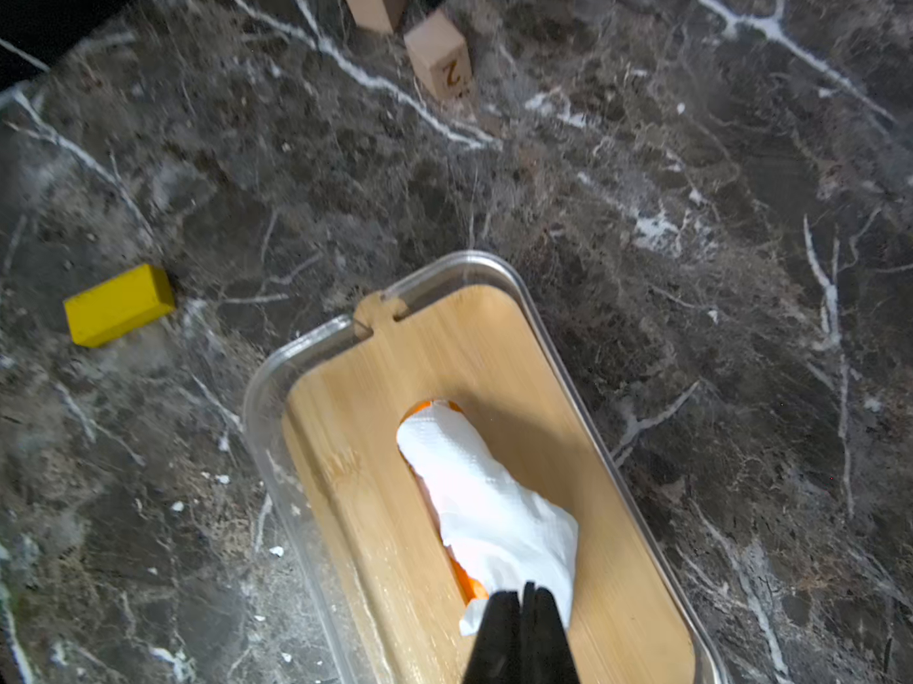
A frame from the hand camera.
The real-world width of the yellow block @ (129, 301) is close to 33 millimeters.
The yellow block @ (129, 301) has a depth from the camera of 279 millimeters.
